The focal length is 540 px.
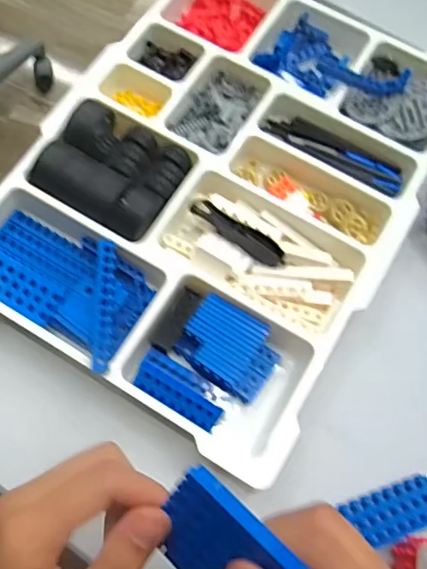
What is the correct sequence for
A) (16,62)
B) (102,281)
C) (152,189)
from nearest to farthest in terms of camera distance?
(102,281)
(152,189)
(16,62)

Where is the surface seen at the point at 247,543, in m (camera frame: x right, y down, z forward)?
(0.012, 0.093, 0.189)

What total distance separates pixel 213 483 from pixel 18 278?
0.758 feet

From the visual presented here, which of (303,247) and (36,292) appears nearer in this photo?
(36,292)

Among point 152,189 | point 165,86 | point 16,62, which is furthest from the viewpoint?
point 16,62

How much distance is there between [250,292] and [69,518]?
0.213 meters

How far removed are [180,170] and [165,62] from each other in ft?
0.368

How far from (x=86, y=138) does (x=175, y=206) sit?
0.281 ft

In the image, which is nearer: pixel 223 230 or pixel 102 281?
pixel 102 281

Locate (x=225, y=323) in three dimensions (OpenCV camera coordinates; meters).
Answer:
(0.007, 0.028, 0.373)

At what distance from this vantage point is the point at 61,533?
0.205m

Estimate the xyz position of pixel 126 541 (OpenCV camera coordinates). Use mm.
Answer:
(-34, 101, 202)

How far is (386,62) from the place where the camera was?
0.484 metres

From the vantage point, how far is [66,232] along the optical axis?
393mm

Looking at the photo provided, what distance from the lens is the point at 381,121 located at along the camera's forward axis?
0.457 meters

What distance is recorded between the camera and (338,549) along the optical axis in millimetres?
197

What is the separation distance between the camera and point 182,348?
36.9 cm

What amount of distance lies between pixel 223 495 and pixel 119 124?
31.2 cm

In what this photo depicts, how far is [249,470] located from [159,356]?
0.095 meters

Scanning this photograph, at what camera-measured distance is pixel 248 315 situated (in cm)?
37.5

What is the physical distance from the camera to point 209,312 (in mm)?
373

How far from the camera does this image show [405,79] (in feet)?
1.546

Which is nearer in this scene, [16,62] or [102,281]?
[102,281]
